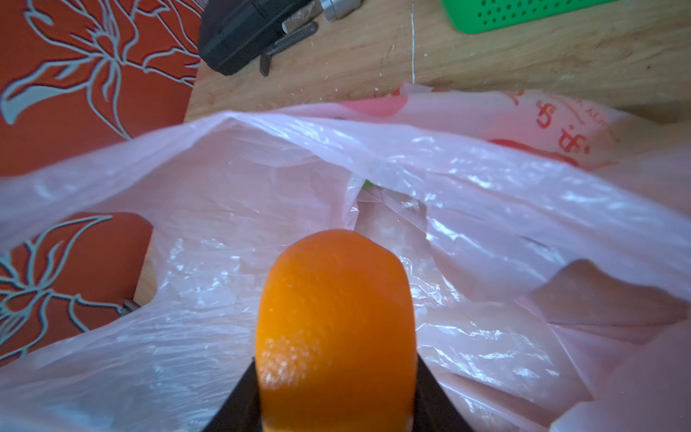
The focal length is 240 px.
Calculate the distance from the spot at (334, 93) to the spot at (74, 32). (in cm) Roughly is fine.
55
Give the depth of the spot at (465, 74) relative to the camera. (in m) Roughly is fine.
0.25
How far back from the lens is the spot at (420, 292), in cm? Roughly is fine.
22
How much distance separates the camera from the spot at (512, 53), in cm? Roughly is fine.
23
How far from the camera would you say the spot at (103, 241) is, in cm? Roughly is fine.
52
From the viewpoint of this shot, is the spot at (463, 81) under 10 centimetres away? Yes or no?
no
